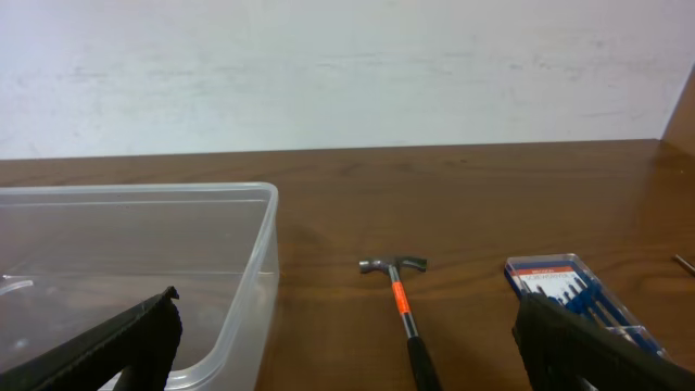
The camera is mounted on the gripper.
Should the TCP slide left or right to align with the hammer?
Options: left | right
right
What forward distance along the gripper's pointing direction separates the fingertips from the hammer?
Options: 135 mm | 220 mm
220 mm
